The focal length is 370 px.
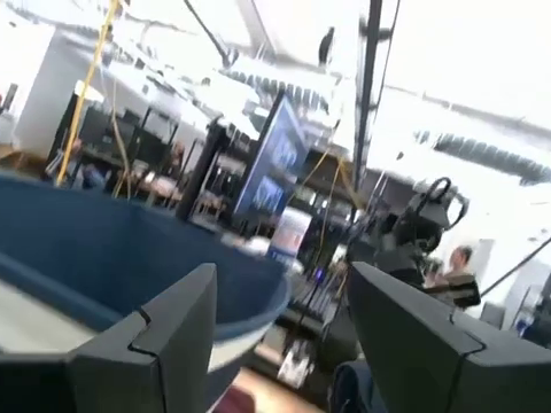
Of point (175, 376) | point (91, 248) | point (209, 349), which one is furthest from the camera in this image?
point (91, 248)

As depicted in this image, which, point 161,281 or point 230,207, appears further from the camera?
point 230,207

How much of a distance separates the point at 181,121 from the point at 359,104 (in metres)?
3.018

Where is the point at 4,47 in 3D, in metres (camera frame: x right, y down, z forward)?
(-3.820, -2.241, 4.905)

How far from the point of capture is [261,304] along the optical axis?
19.70 inches

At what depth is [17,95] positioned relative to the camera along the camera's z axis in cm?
501.6

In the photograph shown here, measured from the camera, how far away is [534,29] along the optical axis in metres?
2.932

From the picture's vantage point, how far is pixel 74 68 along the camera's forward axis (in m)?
5.330

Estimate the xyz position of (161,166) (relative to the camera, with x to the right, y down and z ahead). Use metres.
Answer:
(-1.576, -0.543, 5.008)

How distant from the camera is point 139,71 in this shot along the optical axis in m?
5.284

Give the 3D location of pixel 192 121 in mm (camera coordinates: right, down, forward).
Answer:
(-1228, -1252, 5382)

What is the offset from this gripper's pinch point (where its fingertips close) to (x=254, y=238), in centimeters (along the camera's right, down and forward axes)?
(-8.6, 10.2, 132.0)

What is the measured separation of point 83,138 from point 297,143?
390.4cm

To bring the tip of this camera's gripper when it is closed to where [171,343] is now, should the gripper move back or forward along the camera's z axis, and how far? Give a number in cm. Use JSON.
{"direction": "back", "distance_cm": 4.7}

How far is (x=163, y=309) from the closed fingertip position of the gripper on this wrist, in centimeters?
4.4

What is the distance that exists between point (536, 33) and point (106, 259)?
3575 mm

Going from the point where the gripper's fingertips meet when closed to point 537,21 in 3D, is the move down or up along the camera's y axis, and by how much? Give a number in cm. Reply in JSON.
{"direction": "up", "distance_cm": 137.1}

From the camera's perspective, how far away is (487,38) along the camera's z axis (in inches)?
123.43

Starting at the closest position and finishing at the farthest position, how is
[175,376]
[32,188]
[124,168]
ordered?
1. [175,376]
2. [32,188]
3. [124,168]

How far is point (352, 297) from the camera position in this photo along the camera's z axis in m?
0.104

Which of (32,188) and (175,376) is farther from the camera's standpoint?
(32,188)

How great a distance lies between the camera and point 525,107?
3671mm

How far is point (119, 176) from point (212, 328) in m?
4.943

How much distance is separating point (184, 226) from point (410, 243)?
1.059 feet

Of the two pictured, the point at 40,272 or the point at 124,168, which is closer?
the point at 40,272

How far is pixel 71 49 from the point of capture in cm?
531.4

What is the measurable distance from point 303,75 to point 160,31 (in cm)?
225.7
